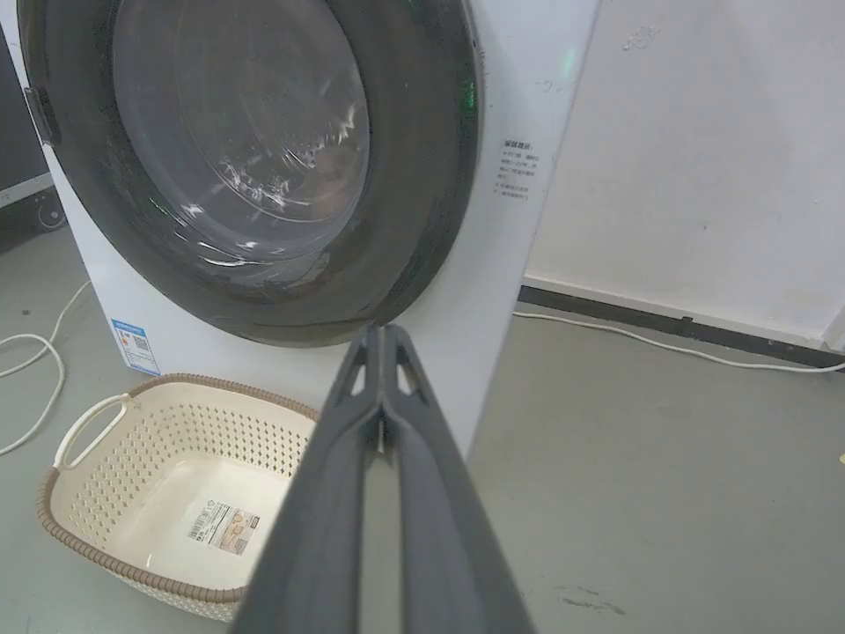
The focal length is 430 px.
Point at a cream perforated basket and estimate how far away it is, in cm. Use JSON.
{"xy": [159, 503], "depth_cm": 59.7}
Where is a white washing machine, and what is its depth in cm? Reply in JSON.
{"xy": [304, 143], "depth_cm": 44.7}
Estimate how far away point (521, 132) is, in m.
0.339
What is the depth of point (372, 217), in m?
0.382
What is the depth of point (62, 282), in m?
1.040
